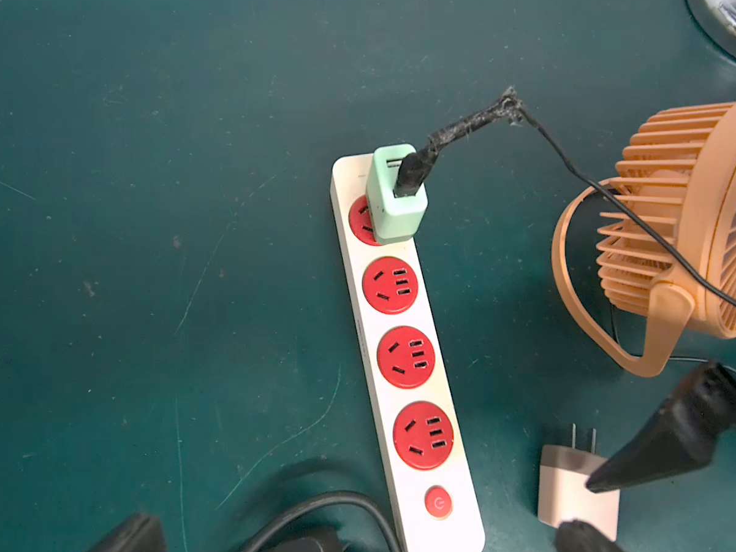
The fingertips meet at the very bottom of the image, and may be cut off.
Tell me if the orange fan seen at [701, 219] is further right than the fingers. yes
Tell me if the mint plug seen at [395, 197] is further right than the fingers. yes
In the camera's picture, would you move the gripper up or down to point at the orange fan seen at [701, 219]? Up, as the camera sees it.
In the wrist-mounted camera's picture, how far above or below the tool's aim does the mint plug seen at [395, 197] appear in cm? 3.6 cm up in the wrist view.
